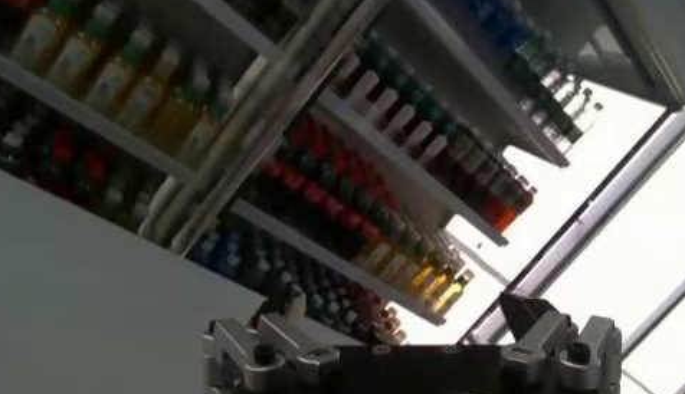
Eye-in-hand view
> Tell me how far into the scene point <646, 0> sits, measured from the camera. [millimeters]
1168mm
> Point <248, 135> — depth in millimeters?
1085mm
> Point <159, 275> and point <173, 53>: distance in millimeters?
664mm
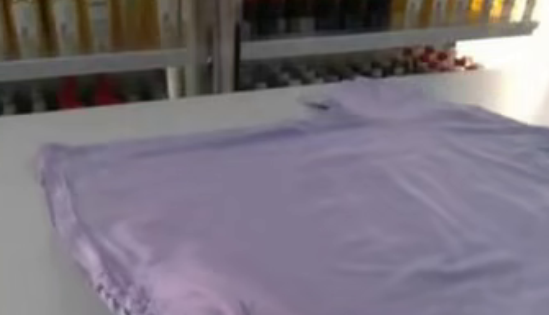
> Tell me how far into the scene point <48, 87> sits, measured from the camera. [millimeters]
1290mm
> Point <469, 173> — depth in millimeters?
566mm
> Point <179, 148> and point <36, 271>: distance in millimeters?
227mm
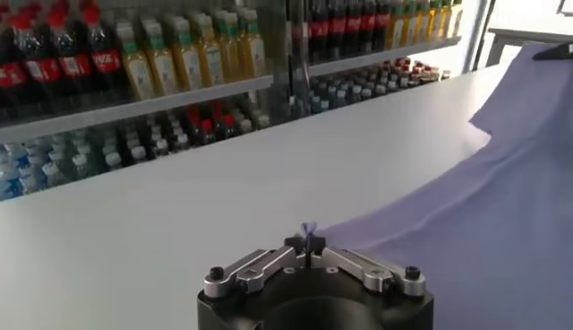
> Tell me how far into the scene point <500, 34> sits, measured from the camera. [millimeters]
1209mm
> Point <391, 205> — depth in millimeters?
326mm
> Point <274, 134> and point <67, 250>: distance in millimeters?
311mm
